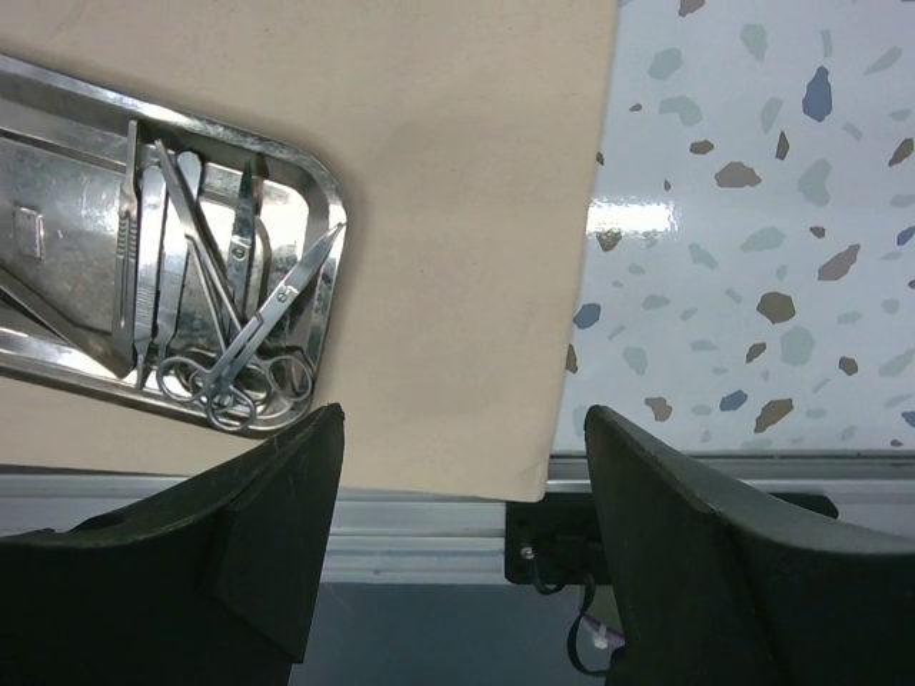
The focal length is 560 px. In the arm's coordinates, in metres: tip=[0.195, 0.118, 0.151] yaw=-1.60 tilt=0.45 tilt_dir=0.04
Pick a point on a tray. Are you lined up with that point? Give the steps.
Tray: pixel (62, 122)
Going straight down, the gripper lands at: (477, 270)
Error right in the picture ≈ -0.185 m
Error up in the picture ≈ 0.070 m
Picture right, in the arm's axes = (cos(yaw), sin(yaw)) = (cos(-1.60), sin(-1.60)) = (-0.029, -1.000)
Picture up, in the arm's axes = (-sin(yaw), cos(yaw)) = (1.000, -0.029)
Move = error right × picture right + error up × picture up = -0.185 × (-0.029, -1.000) + 0.070 × (1.000, -0.029) = (0.075, 0.183) m
Target = tip + move = (0.195, 0.118) + (0.075, 0.183) = (0.270, 0.301) m
Length of the move = √(0.075² + 0.183²) = 0.198 m
Lined up (within 0.02 m)? 0.198 ≥ 0.02, so no
